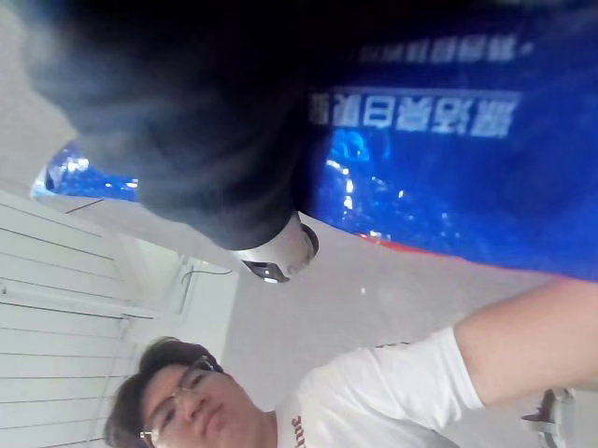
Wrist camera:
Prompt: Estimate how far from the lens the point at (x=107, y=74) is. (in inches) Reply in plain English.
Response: From the viewpoint of this photo, the point at (x=107, y=74) is 2 inches away.

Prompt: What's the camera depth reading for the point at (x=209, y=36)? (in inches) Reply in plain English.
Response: The point at (x=209, y=36) lies at roughly 2 inches from the camera.

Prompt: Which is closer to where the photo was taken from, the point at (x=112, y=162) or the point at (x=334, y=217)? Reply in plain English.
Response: Between the point at (x=112, y=162) and the point at (x=334, y=217), the one that comes first in depth is the point at (x=112, y=162).

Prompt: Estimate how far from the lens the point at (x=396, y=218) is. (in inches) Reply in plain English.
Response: In camera coordinates, the point at (x=396, y=218) has a depth of 3 inches.

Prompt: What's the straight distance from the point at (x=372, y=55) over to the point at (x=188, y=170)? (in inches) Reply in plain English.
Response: As the crow flies, the point at (x=372, y=55) to the point at (x=188, y=170) is 2 inches.

